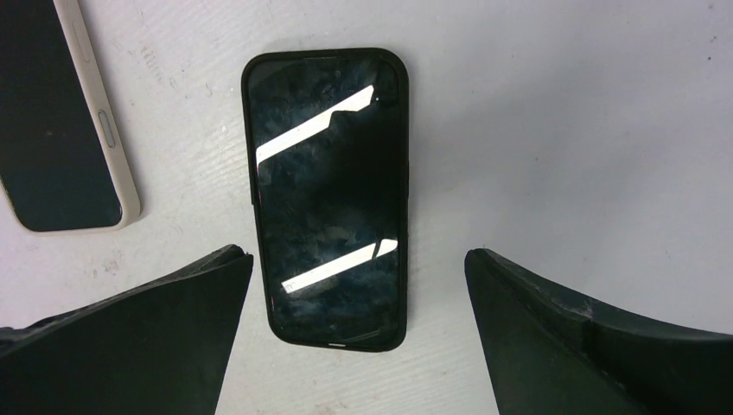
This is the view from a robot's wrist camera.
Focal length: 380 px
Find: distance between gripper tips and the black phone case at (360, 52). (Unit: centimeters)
About 8.4 cm
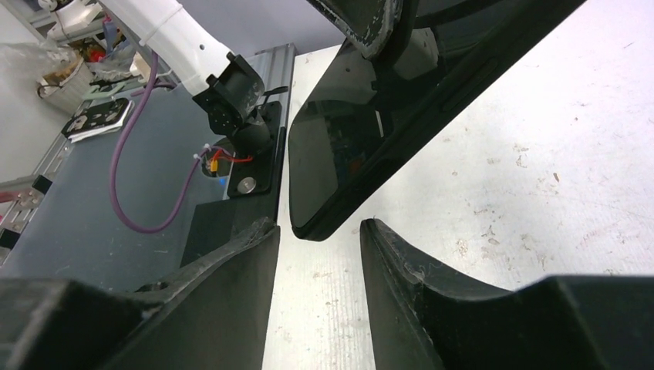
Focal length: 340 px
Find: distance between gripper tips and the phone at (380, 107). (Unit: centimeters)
About 6.1 cm
